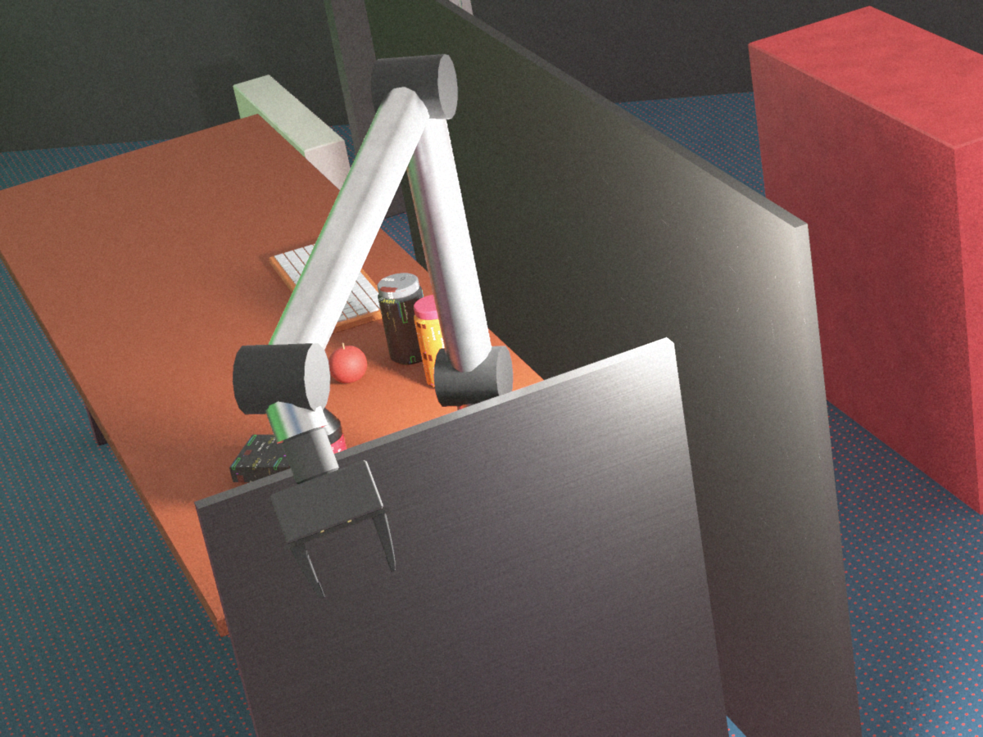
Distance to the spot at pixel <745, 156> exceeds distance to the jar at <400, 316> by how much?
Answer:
Around 279 cm, I think.
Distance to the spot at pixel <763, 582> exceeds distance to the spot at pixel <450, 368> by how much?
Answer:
Around 59 cm, I think.
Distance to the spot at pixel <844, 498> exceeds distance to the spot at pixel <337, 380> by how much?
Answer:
Around 109 cm, I think.
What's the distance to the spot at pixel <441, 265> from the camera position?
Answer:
It's about 292 cm away.
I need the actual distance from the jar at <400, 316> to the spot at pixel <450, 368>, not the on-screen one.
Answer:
They're about 48 cm apart.
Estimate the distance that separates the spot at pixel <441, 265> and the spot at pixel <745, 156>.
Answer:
Best guess: 347 cm.
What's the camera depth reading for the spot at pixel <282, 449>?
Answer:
It's roughly 328 cm from the lens.
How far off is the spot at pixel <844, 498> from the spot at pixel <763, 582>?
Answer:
Approximately 102 cm.
